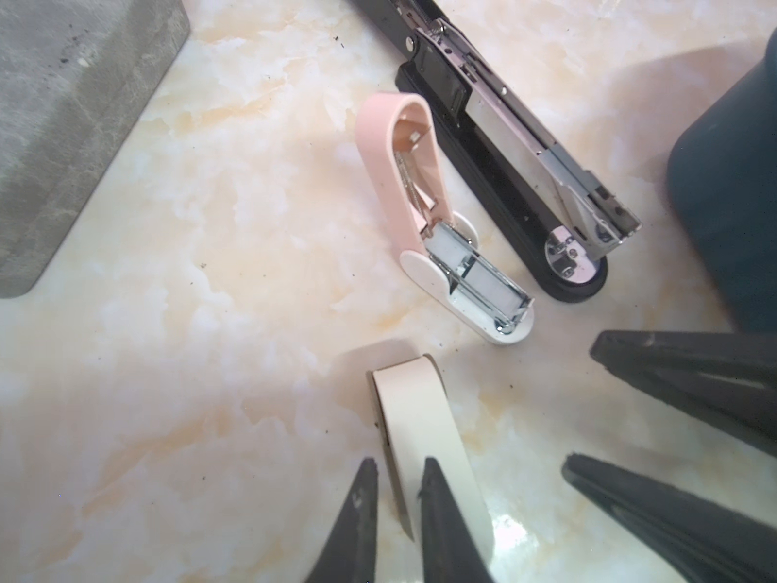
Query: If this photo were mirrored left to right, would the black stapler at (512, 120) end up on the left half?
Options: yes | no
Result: yes
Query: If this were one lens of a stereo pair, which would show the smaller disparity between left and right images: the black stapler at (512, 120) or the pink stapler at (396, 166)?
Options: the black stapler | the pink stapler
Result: the black stapler
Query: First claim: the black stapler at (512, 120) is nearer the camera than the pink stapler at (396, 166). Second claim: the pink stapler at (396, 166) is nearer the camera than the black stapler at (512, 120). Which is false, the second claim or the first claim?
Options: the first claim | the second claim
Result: the first claim
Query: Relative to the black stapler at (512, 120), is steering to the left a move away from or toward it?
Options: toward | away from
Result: away from
